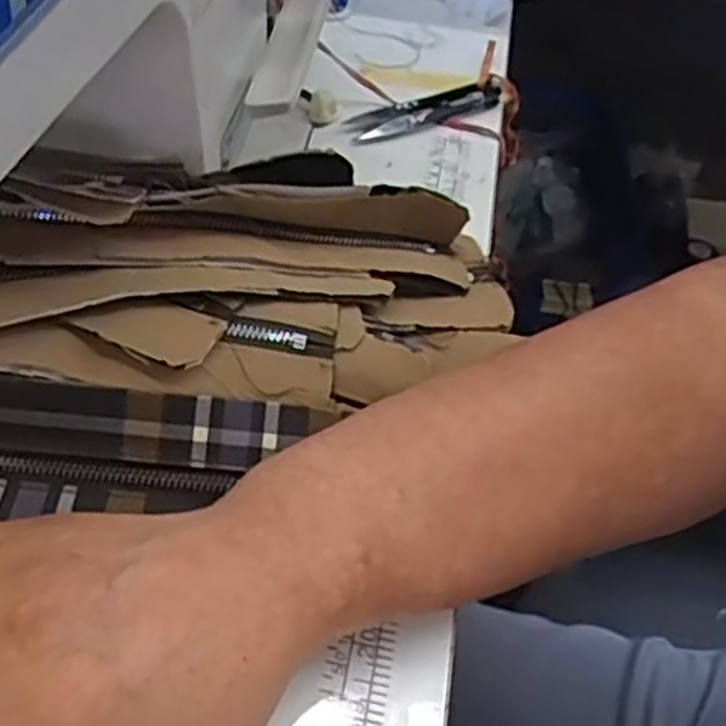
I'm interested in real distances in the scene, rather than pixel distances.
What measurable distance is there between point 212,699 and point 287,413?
11.6 centimetres

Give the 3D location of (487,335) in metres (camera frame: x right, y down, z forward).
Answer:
(0.057, -0.013, 0.391)

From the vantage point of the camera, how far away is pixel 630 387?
1.016 ft

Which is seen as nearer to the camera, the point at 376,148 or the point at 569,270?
the point at 376,148

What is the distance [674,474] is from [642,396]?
0.031m

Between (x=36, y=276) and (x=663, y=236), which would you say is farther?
(x=663, y=236)

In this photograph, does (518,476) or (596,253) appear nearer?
(518,476)

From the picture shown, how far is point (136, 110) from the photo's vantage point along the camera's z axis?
0.348m

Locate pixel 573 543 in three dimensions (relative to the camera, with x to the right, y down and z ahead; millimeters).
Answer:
(75, 64, 303)

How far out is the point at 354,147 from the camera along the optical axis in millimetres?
481

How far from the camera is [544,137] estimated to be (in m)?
1.096

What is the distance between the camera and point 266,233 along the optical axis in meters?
0.382

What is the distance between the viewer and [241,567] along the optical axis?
26.5 cm

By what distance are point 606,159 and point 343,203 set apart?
0.827 meters

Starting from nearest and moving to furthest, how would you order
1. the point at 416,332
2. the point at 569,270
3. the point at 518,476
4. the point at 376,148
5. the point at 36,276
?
the point at 518,476, the point at 36,276, the point at 416,332, the point at 376,148, the point at 569,270

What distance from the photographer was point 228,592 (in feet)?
0.851

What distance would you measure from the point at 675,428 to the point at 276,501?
14.5 cm

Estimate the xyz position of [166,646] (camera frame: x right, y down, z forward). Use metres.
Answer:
(-0.057, 0.082, 0.245)

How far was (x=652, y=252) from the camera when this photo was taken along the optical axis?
1018 mm

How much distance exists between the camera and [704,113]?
91.8 centimetres

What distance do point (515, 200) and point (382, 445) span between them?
0.775 m

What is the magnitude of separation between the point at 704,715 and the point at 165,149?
0.400 m

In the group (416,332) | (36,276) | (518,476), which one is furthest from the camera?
(416,332)
